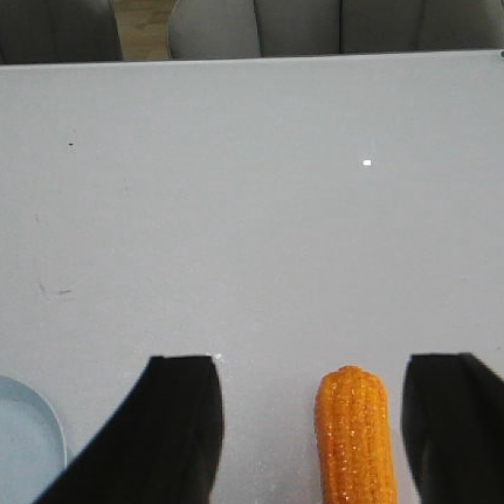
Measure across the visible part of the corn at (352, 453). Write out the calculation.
Physical size ≈ 4.3 cm
Edges: (319, 457), (392, 449)
Size in pixels = √((392 - 319)² + (457 - 449)²) = 73 px
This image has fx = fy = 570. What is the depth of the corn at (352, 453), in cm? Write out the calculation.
Depth = focal length × physical size / size in pixels = 570 × 4.3 / 73 = 33.6 cm
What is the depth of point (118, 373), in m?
0.426
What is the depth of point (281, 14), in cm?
88.2
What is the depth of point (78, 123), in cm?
67.2
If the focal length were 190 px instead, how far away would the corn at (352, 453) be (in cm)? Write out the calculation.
Depth = focal length × physical size / size in pixels = 190 × 4.3 / 73 = 11.2 cm
